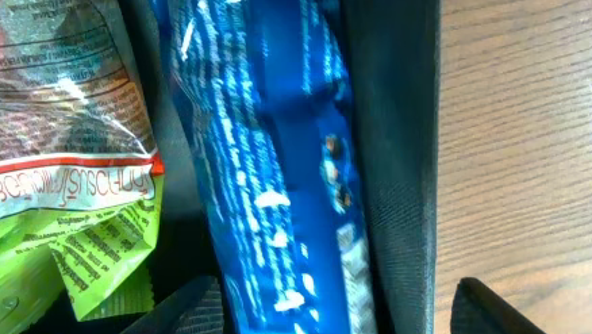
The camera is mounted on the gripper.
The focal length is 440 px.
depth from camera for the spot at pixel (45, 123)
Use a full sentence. The picture puts the spot at pixel (45, 123) at a depth of 11.8 cm.
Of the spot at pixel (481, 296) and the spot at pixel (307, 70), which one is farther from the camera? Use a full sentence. Comparing the spot at pixel (307, 70) with the spot at pixel (481, 296), the object at greater depth is the spot at pixel (307, 70).
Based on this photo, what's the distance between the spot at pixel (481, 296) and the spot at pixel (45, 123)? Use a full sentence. The estimated distance from the spot at pixel (45, 123) to the spot at pixel (481, 296) is 11.2 cm.
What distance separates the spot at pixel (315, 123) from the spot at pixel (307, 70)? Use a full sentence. The distance separating the spot at pixel (315, 123) and the spot at pixel (307, 70) is roughly 1.5 cm.
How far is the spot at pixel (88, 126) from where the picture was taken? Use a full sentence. Relative to the camera, the spot at pixel (88, 126) sits at a depth of 11.9 cm.
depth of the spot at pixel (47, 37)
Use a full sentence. Measured from the camera, the spot at pixel (47, 37) is 10.9 cm away.
